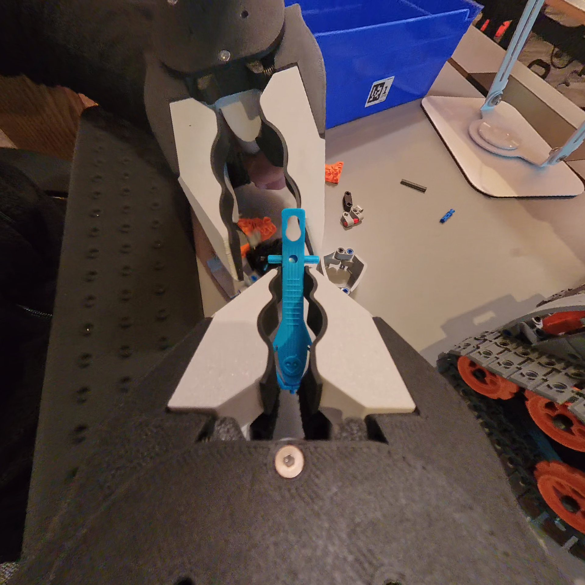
When point <432, 148> and point <195, 259> are compared by camera distance, the farther is point <432, 148>.
The distance between the lens and point <37, 173> is 40.9 centimetres.
The range from the camera to point <40, 536> is 12.2 centimetres.
Point <376, 421> is at a depth of 6.1 centimetres.
